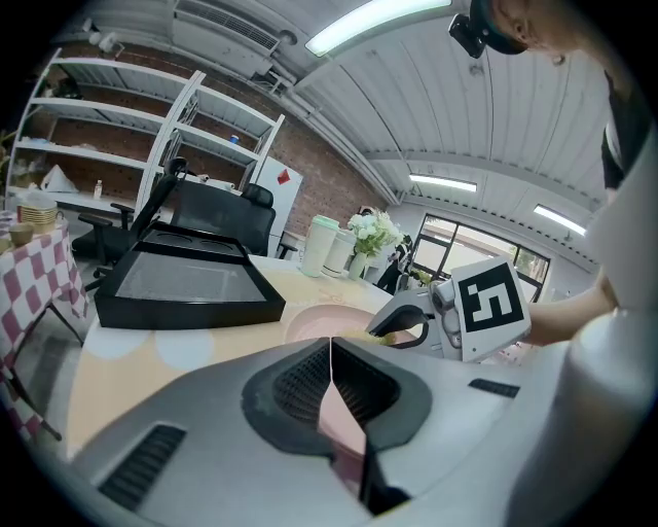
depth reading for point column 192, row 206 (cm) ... 77
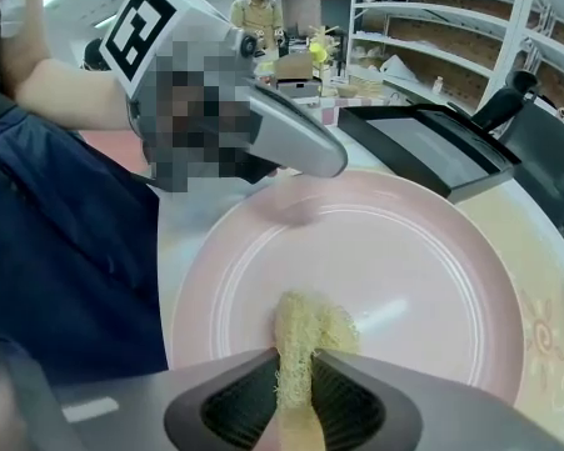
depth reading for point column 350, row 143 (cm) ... 28
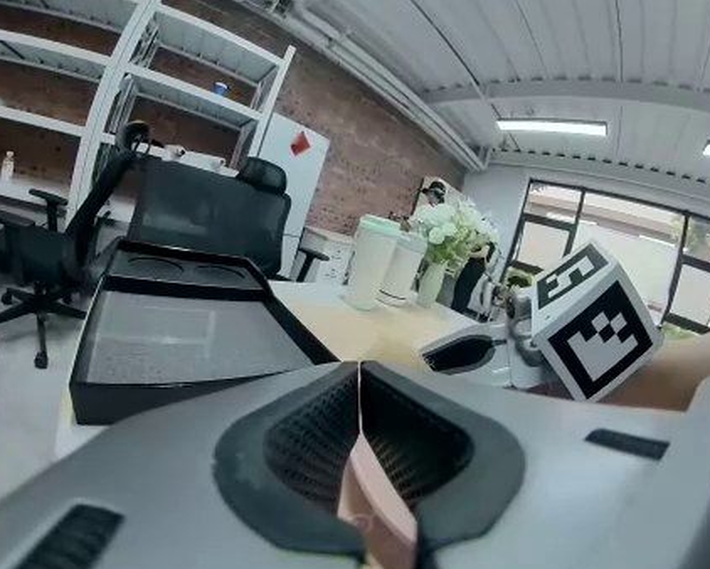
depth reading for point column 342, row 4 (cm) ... 145
